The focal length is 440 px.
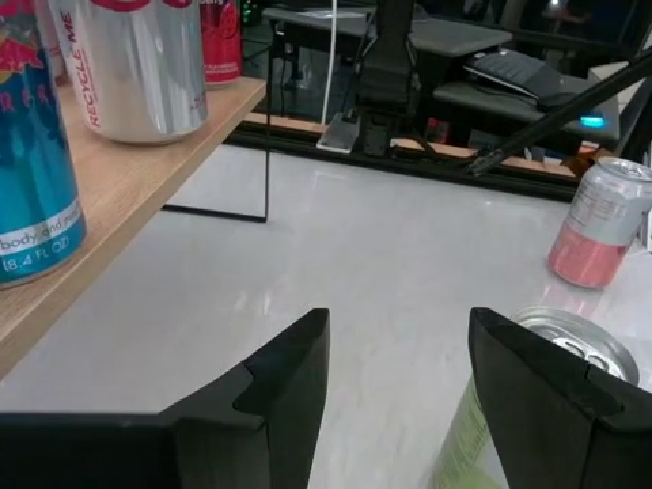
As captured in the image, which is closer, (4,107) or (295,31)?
(4,107)

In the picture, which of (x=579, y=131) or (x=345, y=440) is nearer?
(x=345, y=440)

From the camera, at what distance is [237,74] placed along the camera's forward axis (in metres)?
0.350

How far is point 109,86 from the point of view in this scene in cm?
20.2

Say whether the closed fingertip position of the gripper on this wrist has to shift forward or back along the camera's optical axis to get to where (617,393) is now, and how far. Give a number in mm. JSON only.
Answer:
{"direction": "back", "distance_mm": 48}

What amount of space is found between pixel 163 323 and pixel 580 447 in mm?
320

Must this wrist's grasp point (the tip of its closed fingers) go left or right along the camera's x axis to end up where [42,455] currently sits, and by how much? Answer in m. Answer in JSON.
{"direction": "left", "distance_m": 0.041}

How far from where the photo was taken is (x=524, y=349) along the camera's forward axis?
0.254 feet

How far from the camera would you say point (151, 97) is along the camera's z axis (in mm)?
207

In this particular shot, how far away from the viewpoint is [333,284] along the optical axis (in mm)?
395

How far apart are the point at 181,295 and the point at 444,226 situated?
301 mm

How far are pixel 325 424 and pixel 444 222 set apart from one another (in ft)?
1.033

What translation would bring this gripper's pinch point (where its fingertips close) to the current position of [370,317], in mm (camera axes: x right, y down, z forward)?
(19, 40, 254)

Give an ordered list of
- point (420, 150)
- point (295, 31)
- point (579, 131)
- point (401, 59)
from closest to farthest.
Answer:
point (401, 59), point (420, 150), point (579, 131), point (295, 31)

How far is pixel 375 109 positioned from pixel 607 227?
337 millimetres

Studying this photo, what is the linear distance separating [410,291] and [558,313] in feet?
0.692

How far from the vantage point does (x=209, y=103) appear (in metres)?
0.311

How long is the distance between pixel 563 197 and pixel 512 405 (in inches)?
24.22

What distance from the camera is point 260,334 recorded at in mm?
335

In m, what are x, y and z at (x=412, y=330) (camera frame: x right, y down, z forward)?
(0.071, 0.070, 0.354)

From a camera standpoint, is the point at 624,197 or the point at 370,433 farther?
the point at 624,197

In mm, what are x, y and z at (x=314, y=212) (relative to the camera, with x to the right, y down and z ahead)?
(-12, -36, 504)

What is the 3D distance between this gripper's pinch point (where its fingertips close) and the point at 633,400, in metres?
0.056

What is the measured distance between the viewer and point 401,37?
54.5 centimetres

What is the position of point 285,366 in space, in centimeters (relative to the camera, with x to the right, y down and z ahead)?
(-0.6, 2.0, 7.3)

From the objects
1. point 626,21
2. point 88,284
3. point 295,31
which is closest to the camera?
point 88,284

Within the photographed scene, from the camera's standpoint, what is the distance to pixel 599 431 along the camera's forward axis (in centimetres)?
5.4
